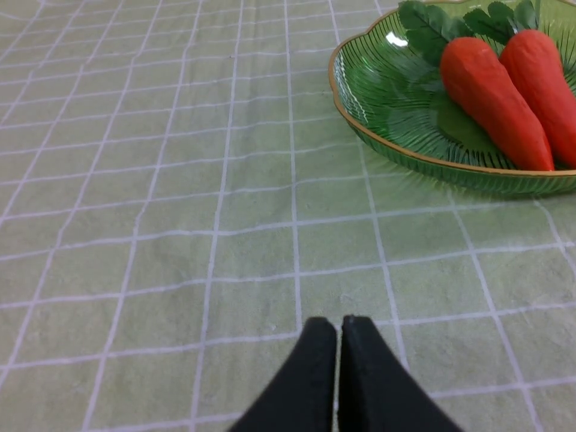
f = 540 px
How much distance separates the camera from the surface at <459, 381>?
Depth: 0.232 m.
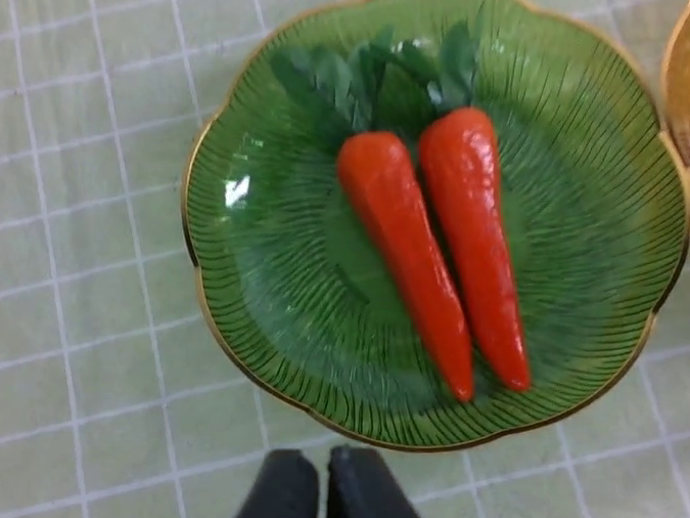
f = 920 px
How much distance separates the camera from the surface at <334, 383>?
Depth: 0.460 m.
